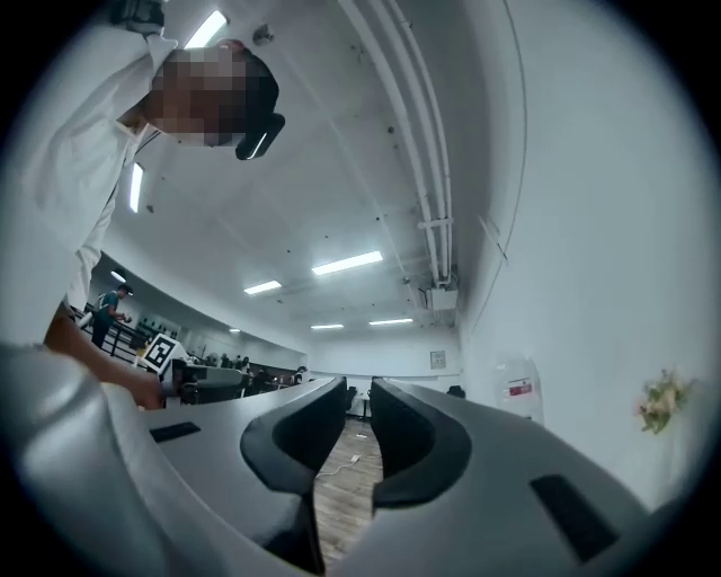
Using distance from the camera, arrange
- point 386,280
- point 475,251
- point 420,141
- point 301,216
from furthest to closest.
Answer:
point 386,280 → point 301,216 → point 475,251 → point 420,141

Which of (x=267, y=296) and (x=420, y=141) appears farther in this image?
(x=267, y=296)

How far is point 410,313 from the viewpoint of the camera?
525.0 cm

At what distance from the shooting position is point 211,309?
12.166ft

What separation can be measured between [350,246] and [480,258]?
7.829 feet

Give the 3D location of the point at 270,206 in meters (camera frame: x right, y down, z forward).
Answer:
(-1.669, -1.614, 2.750)

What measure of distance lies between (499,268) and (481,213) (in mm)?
654

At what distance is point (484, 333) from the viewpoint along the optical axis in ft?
6.897

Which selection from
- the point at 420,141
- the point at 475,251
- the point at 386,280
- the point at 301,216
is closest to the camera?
the point at 420,141

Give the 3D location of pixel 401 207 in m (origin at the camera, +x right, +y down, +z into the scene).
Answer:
(0.684, -1.409, 2.584)

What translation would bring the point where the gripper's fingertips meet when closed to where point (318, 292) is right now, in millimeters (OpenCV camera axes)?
(-1213, -70, 4718)

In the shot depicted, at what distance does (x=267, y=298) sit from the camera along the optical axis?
5363mm

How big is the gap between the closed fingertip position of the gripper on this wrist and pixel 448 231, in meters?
2.176

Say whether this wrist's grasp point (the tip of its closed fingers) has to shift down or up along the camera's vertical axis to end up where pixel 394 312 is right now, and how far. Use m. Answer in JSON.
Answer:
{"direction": "down", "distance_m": 0.584}

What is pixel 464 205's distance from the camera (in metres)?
2.043

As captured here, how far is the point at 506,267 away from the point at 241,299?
597.1cm

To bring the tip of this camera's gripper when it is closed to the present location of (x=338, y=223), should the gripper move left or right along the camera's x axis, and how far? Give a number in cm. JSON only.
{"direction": "left", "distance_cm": 39.8}

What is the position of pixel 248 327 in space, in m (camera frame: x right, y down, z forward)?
(-3.441, 1.056, 4.609)

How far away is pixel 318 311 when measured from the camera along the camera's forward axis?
5.770m

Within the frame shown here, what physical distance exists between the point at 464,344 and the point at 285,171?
17.536ft

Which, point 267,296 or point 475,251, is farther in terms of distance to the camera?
point 267,296

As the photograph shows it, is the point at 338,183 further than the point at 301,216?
No

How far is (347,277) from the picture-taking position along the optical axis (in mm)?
4134

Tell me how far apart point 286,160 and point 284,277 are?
304.5 cm

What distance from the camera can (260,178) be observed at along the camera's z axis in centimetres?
227.5

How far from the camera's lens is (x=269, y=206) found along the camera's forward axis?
2.742 meters

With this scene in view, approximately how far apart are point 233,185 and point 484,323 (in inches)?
184.90
